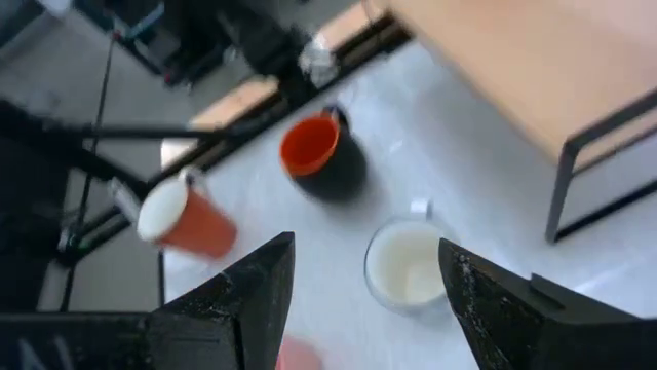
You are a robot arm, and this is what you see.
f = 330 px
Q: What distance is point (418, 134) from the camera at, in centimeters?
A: 48.2 centimeters.
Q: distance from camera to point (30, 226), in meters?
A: 0.630 meters.
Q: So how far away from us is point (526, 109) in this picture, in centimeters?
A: 26.5 centimeters.
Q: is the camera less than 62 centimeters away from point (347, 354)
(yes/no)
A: Yes.
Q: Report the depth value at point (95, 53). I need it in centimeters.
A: 408.8 centimeters.
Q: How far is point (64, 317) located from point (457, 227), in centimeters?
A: 40.3 centimeters.
